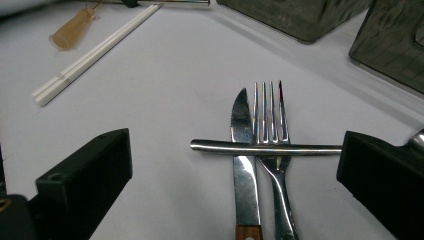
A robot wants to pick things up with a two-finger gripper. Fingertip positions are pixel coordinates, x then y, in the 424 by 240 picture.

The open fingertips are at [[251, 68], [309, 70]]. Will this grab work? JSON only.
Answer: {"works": false, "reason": "misses"}

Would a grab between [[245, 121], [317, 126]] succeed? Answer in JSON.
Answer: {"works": false, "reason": "slips"}

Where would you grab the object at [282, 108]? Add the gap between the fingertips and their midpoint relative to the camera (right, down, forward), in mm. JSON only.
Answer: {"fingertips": [[262, 104], [301, 106]], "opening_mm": 28, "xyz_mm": [52, -11, 163]}

